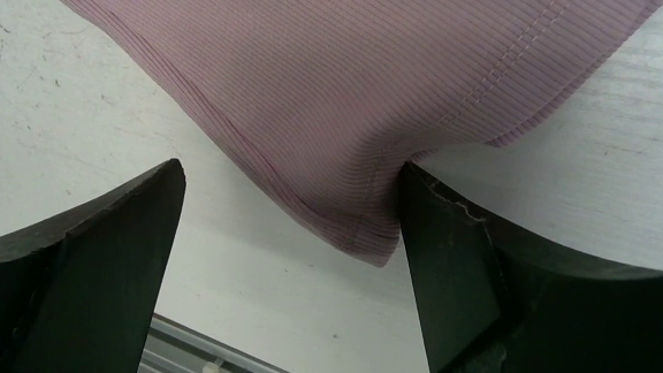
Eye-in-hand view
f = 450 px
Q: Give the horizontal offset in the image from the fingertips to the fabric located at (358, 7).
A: 2.0 centimetres right.
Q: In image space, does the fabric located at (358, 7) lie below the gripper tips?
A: No.
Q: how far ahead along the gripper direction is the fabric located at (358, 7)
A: 2.5 centimetres.
